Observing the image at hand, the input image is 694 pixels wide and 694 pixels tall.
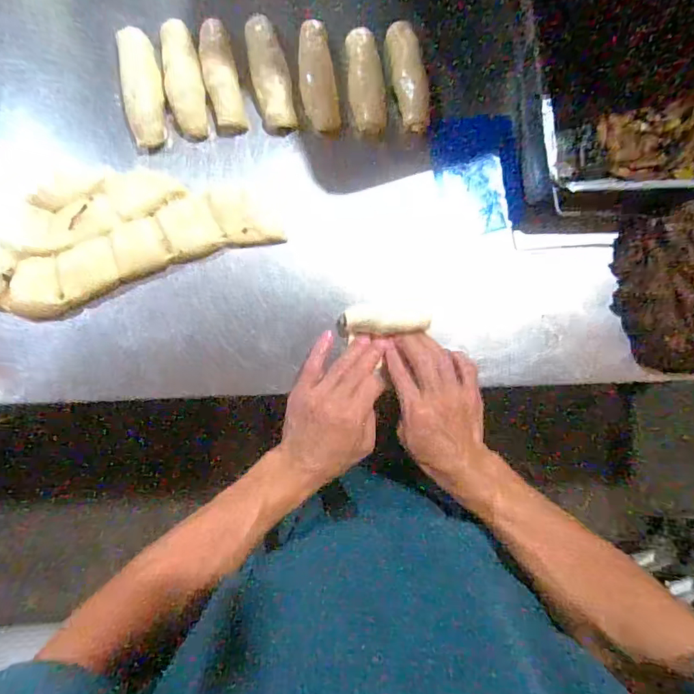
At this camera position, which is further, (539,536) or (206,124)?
(206,124)

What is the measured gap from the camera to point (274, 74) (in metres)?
0.46

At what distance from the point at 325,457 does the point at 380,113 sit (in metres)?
0.34

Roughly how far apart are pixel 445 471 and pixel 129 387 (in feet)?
1.07

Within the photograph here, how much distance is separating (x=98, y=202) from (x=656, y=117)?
0.55 m

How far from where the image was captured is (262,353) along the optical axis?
492mm

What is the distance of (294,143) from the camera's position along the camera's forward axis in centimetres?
48.8

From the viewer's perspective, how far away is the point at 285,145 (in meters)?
0.49

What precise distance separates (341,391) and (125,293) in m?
0.24

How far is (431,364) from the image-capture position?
0.44m

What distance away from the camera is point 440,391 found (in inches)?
17.32

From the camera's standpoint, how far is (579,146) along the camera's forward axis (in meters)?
0.50

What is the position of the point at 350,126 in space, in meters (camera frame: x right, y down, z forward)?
(0.002, -0.220, 0.486)

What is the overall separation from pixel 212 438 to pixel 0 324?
0.23m

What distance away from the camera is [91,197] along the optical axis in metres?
0.46

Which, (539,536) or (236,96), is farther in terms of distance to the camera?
(236,96)

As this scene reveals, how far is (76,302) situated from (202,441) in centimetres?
18.3

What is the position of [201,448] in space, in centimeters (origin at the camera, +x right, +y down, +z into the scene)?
(-15.2, 10.6, 49.3)

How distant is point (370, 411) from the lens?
0.43 metres

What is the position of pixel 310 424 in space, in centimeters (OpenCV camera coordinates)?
(-3.4, 7.0, 42.8)
